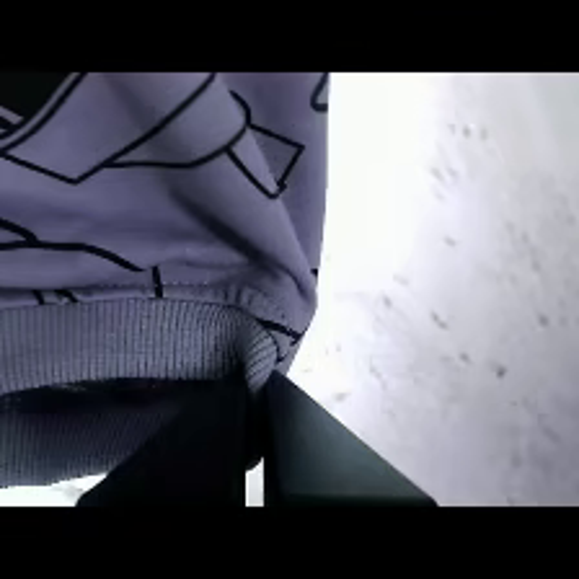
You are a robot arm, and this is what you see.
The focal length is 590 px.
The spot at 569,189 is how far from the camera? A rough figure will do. Approximately 20 centimetres.
